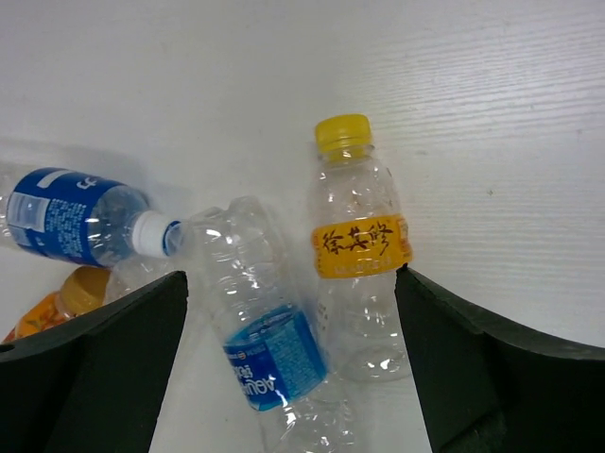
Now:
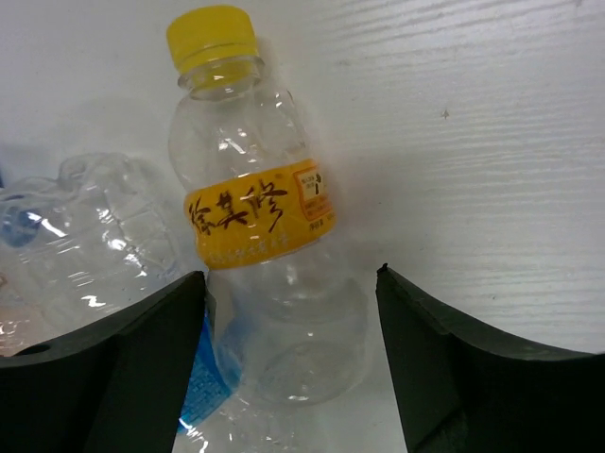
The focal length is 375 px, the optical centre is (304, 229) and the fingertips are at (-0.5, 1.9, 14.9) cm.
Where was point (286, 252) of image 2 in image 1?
[389, 270]
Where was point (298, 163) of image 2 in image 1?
[395, 215]
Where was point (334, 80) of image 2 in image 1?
[416, 163]
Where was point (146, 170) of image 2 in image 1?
[271, 211]
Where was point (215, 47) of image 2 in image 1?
[347, 138]
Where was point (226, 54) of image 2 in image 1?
[353, 143]
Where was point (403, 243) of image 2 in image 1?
[455, 279]
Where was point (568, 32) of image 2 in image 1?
[574, 148]
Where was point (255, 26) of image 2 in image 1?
[371, 126]
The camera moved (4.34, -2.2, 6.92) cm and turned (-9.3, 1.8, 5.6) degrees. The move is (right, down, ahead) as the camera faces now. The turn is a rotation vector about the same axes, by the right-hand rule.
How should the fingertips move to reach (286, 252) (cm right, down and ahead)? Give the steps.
Match in image 1: (389, 270)
Lens distortion: small
With the camera's turn undone = (389, 270) rotated by (9.3, -1.8, -5.6) degrees = (377, 201)
Parallax in x = 377 - 286 = 91 px
Pixels from centre = 377 - 304 = 73 px
Depth = (focal length * move right - pixels from centre * move ahead) / parallax = (375 * 4.34 - 73 * 6.92) / 91 = (1627.5 - 505.16) / 91 = 1122.34 / 91 = 12.3 cm
Right of the camera = (x - centre x) * depth / focal length = (286 - 304) * 12.3 / 375 = -0.6 cm
Down from the camera = (y - centre y) * depth / focal length = (252 - 229) * 12.3 / 375 = 0.8 cm
Offset = (right, down, depth) - fingertips = (-0.6, 0.8, 12.3) - (-0.5, 1.9, 14.9) = (-0.1, -1.1, -2.6) cm
Would closing now pinch that exact spot? no
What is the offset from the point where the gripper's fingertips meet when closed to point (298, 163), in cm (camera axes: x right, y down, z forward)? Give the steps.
Match in image 1: (395, 215)
Lens distortion: small
With the camera's turn undone = (395, 215) rotated by (9.3, -1.8, -5.6) degrees = (380, 145)
Parallax in x = 380 - 298 = 82 px
Pixels from centre = 380 - 304 = 76 px
Depth = (focal length * move right - pixels from centre * move ahead) / parallax = (375 * 4.34 - 76 * 6.92) / 82 = (1627.5 - 525.92) / 82 = 1101.58 / 82 = 13.4 cm
Right of the camera = (x - centre x) * depth / focal length = (298 - 304) * 13.4 / 375 = -0.2 cm
Down from the camera = (y - centre y) * depth / focal length = (163 - 229) * 13.4 / 375 = -2.4 cm
Offset = (right, down, depth) - fingertips = (-0.2, -2.4, 13.4) - (-0.5, 1.9, 14.9) = (0.3, -4.3, -1.5) cm
Would closing now pinch that exact spot? no
